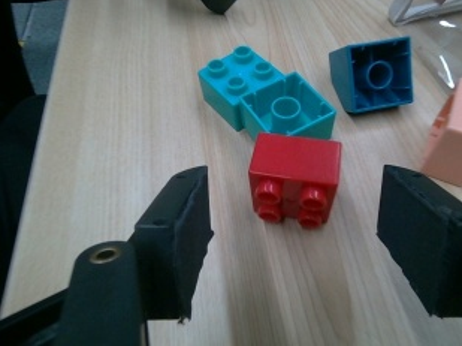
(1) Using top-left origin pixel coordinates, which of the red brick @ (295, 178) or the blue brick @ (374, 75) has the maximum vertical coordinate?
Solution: The red brick.
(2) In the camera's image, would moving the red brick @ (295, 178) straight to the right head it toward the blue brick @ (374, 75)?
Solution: Yes.
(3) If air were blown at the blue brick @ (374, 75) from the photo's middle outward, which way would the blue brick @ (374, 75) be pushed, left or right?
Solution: Right.
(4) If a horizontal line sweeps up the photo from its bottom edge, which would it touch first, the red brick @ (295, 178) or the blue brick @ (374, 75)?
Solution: The red brick.
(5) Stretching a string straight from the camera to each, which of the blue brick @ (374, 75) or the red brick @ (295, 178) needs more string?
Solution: The blue brick.
